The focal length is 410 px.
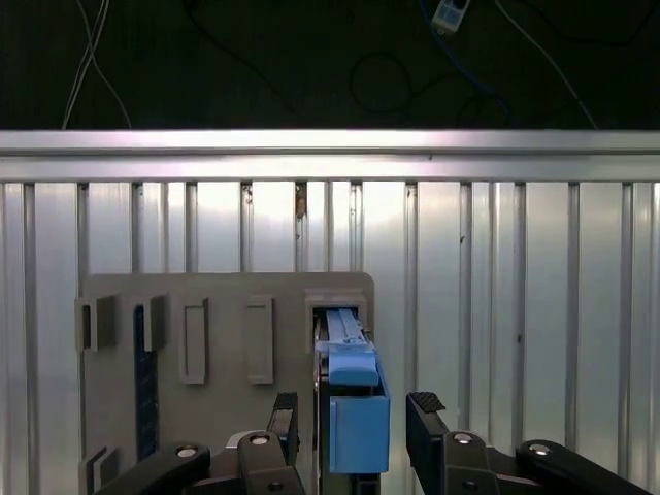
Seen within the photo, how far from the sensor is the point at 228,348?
281 mm

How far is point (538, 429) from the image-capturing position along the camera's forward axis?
0.290 meters

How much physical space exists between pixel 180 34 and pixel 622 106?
1.202 m

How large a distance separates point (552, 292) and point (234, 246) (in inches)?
8.97

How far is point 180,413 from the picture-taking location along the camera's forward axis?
0.282 m

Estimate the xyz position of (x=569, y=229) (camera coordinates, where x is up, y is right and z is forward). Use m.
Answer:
(0.016, 0.174, 0.291)

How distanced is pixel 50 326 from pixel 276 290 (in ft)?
0.544

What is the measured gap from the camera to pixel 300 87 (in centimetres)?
108.7

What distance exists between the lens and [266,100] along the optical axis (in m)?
1.090

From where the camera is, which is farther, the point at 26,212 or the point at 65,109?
the point at 65,109

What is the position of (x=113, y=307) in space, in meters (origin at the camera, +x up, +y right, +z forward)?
(-0.038, -0.146, 0.278)

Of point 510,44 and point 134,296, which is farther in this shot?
point 510,44

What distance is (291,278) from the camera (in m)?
0.281

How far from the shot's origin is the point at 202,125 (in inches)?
43.17

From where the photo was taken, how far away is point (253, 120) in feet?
3.584

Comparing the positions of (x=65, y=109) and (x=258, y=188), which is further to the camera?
(x=65, y=109)

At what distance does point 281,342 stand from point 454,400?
130 mm

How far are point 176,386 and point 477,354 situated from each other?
0.698 ft

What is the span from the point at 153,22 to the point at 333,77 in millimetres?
509

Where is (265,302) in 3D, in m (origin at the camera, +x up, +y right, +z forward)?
(-0.034, -0.041, 0.272)

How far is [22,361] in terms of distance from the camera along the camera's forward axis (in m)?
0.289
